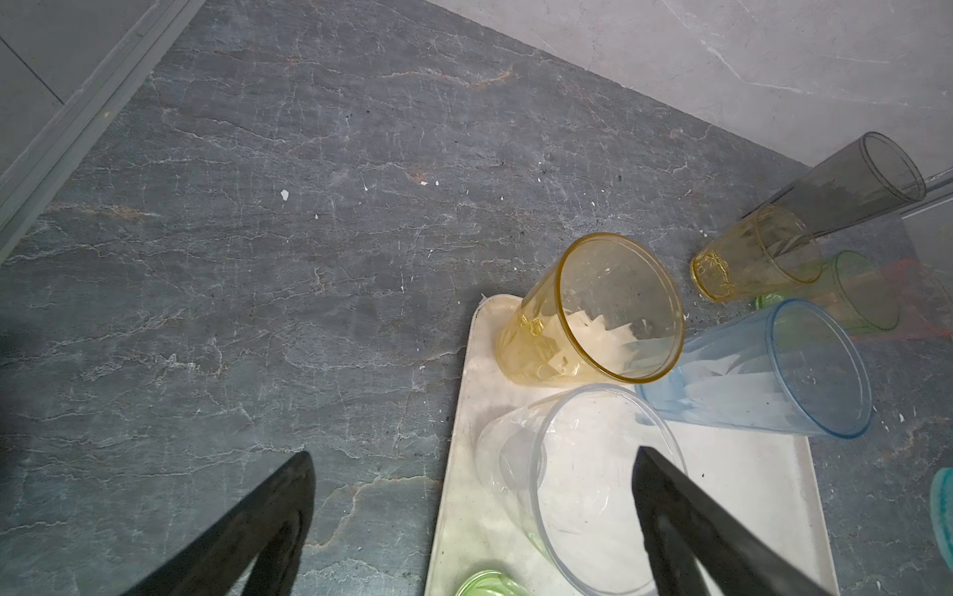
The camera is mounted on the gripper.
**How far forward of the tool tip is the tray at pixel x=749, y=468, along the tool axis (inches)?**
6.3 inches.

**Which direction and how far sideways to align the fingertips with the tray at pixel x=749, y=468 (inches)?**
10.9 inches right.

